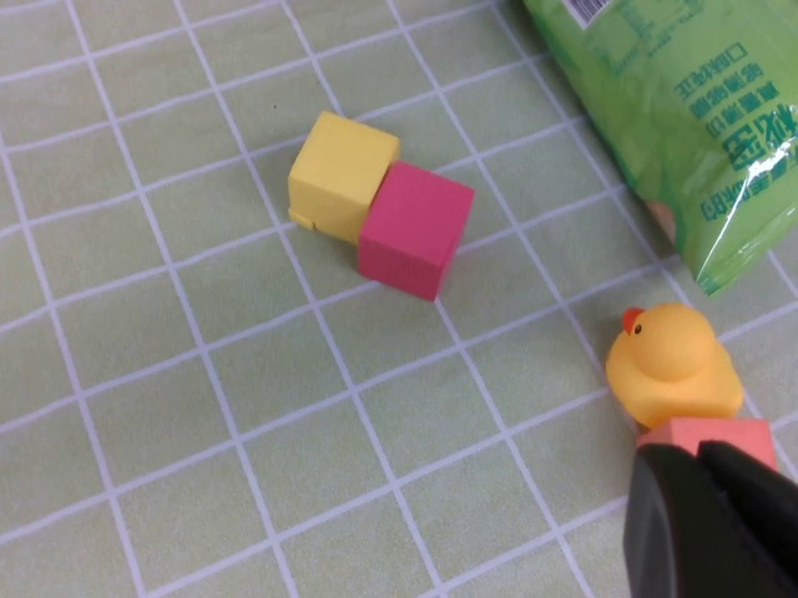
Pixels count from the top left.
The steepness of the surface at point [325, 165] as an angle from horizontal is 2 degrees.
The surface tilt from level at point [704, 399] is 28 degrees.
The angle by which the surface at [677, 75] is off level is 49 degrees.
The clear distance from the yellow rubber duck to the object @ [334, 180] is 10.9 centimeters.
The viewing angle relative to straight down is 25 degrees.
